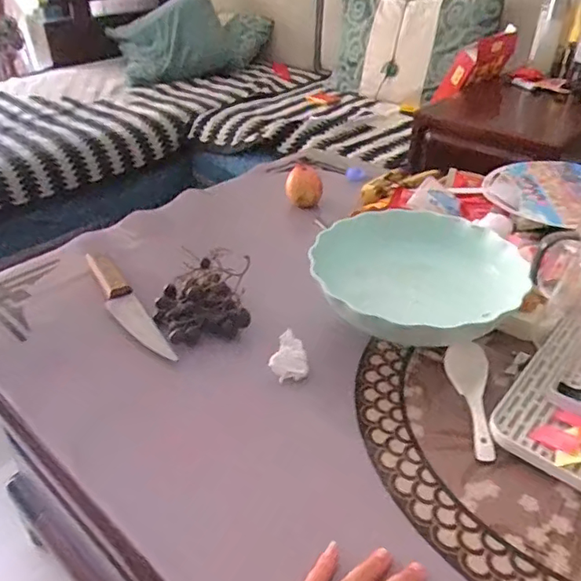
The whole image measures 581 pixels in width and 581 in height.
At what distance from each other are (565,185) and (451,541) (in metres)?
0.590

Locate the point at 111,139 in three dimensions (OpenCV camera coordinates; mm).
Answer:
(-549, -463, 1622)

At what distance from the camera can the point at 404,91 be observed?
5.634 ft

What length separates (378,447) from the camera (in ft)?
1.598

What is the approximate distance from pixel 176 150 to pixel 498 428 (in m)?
1.494

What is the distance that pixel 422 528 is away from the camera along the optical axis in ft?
1.384

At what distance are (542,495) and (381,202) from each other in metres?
0.506

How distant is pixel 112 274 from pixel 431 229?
0.405 m

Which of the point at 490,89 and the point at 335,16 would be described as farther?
the point at 335,16

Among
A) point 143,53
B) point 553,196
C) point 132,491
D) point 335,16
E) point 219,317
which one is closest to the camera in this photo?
point 219,317

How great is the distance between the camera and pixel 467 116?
131.9cm

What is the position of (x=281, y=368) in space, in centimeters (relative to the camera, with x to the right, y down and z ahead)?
(-0.9, 8.2, 55.6)

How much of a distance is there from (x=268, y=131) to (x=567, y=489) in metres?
1.234

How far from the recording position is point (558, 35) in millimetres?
1233

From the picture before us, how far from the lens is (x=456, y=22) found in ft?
5.024

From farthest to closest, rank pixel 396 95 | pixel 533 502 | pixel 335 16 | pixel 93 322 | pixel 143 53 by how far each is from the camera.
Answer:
pixel 143 53, pixel 335 16, pixel 396 95, pixel 93 322, pixel 533 502

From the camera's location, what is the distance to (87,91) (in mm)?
2168

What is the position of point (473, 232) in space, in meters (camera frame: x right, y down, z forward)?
(0.224, -0.070, 0.647)

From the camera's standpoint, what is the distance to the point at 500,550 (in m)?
0.407

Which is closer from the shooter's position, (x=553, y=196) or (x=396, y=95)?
(x=553, y=196)

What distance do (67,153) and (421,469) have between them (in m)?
1.399

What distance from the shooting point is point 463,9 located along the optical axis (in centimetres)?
150.8

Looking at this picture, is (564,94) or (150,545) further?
(564,94)
